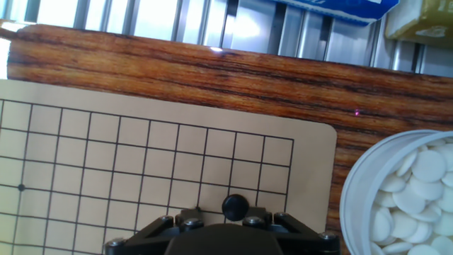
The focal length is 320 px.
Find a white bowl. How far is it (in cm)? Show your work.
Location: (384, 155)
Edge pixels: (343, 236), (417, 130)
Apparent size = sqrt((417 - 343)^2 + (236 - 130)^2) = 129 px
Real size ≈ 9.8 cm
Distance from the camera = focal length * real size / apparent size = 320 * 9.8 / 129 = 24.3 cm
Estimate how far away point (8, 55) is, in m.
0.256
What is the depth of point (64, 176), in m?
0.256
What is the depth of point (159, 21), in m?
0.261
